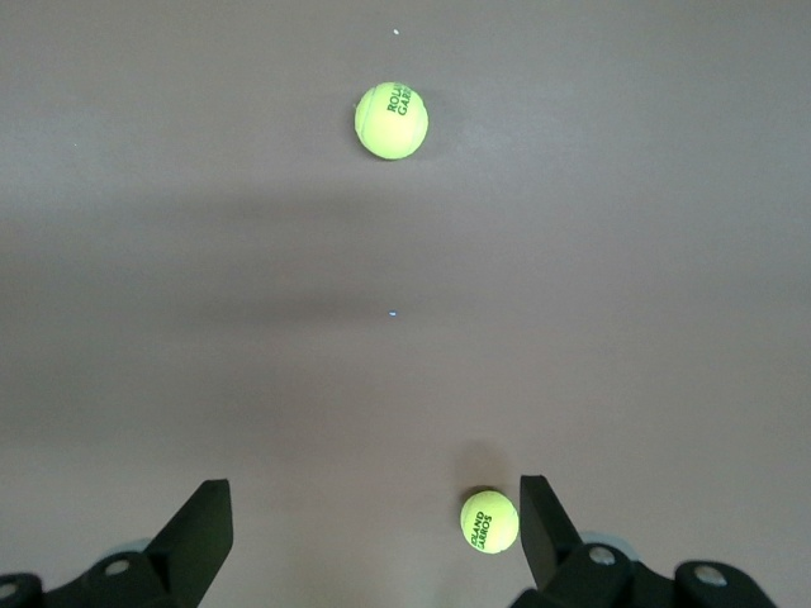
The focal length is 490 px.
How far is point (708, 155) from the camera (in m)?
0.51
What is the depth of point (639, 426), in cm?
59.0
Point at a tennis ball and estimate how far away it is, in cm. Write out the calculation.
Pixel: (389, 114)
Edges: (391, 82), (391, 158)
Size in pixels = 158 - 82 = 76 px
True size ~ 6.6 cm
Depth = focal length * true size / size in pixels = 490 * 6.6 / 76 = 42.6 cm
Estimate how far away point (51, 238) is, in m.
0.51
